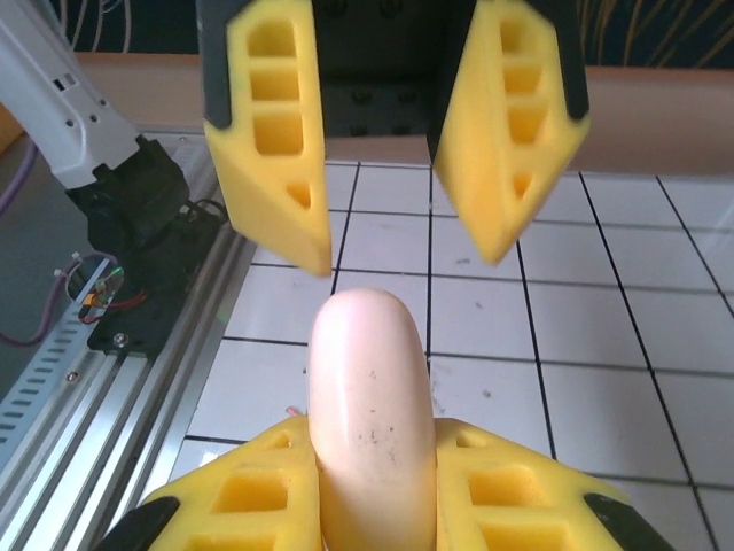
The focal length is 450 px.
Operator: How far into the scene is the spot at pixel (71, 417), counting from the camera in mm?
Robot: About 386 mm.
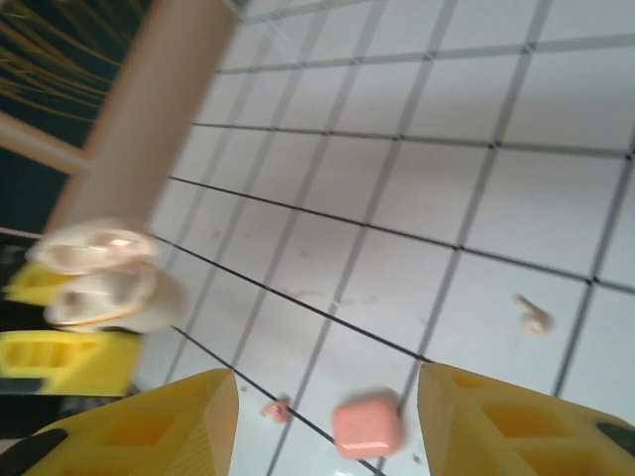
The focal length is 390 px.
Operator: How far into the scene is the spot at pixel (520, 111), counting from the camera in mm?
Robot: About 347 mm.
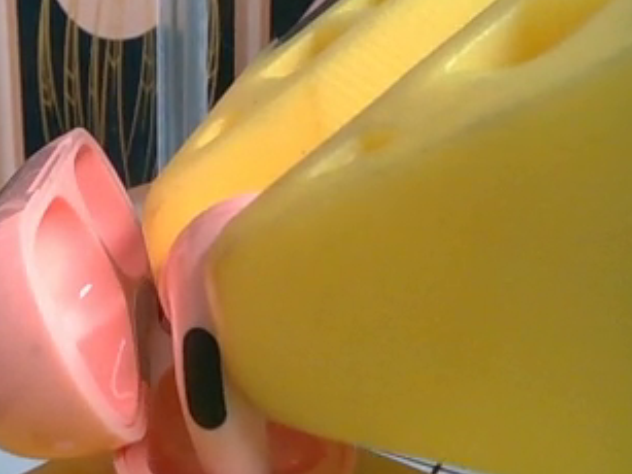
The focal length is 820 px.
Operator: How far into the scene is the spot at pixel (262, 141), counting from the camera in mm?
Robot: About 80 mm.
